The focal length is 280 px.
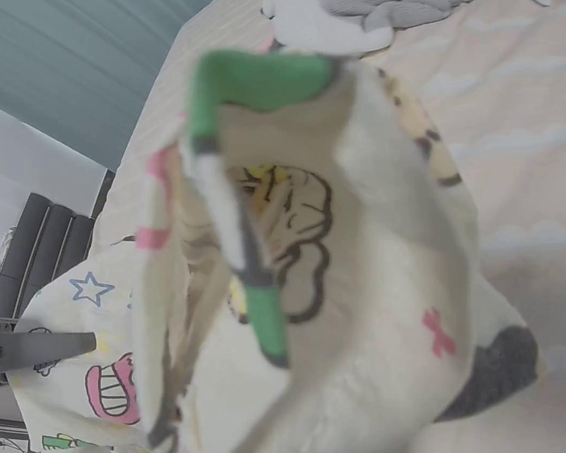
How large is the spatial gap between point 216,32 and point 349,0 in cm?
57.1

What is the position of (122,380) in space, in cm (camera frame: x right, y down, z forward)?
(-8.0, 8.0, 11.6)

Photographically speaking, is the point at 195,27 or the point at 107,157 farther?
the point at 107,157

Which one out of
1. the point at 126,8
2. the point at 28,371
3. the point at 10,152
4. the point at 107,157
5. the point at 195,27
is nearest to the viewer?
the point at 28,371

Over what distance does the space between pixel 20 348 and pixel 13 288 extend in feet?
5.879

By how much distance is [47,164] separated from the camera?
5.020 feet

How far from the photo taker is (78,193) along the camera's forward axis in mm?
1724

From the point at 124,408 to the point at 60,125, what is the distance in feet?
7.184

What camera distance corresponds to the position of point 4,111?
125.8 centimetres

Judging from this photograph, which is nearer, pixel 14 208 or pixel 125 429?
pixel 125 429

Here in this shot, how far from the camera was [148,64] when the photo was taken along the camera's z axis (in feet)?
4.393

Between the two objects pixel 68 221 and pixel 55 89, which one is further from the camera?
pixel 68 221

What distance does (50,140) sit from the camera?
156.6 centimetres

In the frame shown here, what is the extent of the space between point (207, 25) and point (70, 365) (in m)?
1.004

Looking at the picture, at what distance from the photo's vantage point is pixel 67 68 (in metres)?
1.209

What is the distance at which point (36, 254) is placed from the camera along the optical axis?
1343 mm

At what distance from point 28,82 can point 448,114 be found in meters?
2.093

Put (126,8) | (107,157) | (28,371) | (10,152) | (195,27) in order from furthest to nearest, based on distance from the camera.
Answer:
(107,157) → (10,152) → (126,8) → (195,27) → (28,371)

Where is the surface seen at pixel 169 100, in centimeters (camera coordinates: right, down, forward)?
(-28.2, -33.3, 65.2)

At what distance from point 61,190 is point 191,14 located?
1473 mm

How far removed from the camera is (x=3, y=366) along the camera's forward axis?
3.95 inches

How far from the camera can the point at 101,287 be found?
13.7cm

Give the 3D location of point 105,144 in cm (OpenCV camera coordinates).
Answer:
(-130.3, -64.3, 178.9)
